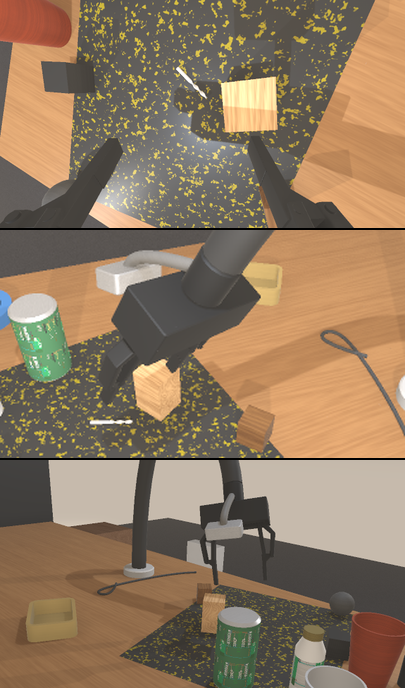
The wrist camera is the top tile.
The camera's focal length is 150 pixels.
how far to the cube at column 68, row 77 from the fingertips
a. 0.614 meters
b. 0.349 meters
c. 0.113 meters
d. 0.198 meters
d
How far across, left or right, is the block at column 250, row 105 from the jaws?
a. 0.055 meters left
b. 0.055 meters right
b
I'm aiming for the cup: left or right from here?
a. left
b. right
a
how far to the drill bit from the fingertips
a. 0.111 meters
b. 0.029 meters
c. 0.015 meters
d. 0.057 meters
a
